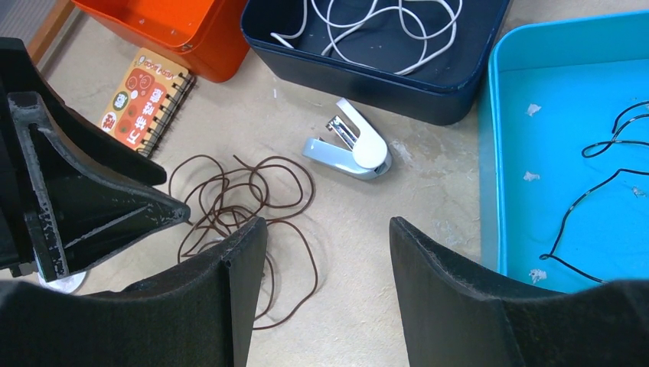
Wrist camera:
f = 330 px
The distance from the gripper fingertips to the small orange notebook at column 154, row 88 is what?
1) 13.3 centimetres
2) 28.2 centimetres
2)
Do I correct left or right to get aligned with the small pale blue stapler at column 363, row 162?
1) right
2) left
1)
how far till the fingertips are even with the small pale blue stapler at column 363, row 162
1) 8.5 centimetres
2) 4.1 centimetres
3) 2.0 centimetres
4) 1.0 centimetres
1)
